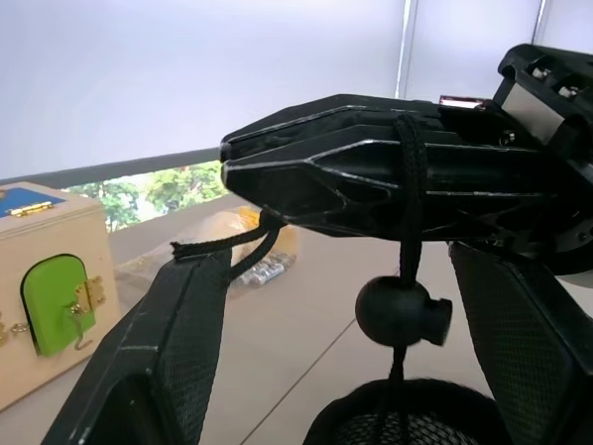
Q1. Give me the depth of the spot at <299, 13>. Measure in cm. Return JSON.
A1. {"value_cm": 84.7}

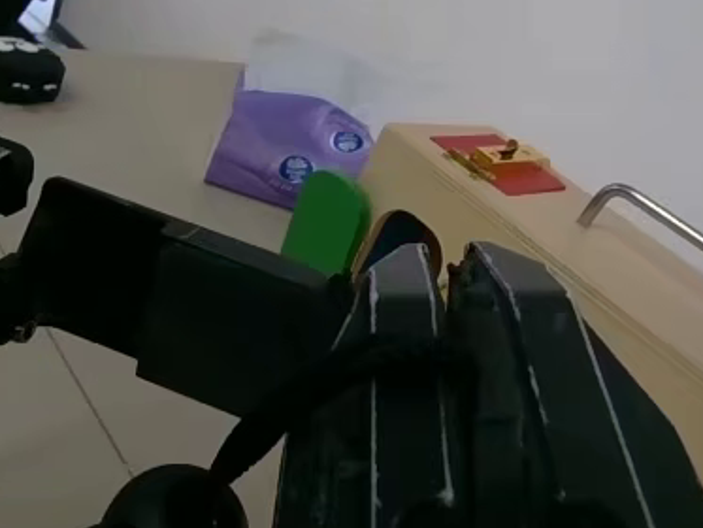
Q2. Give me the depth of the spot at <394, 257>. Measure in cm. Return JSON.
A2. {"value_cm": 9.2}

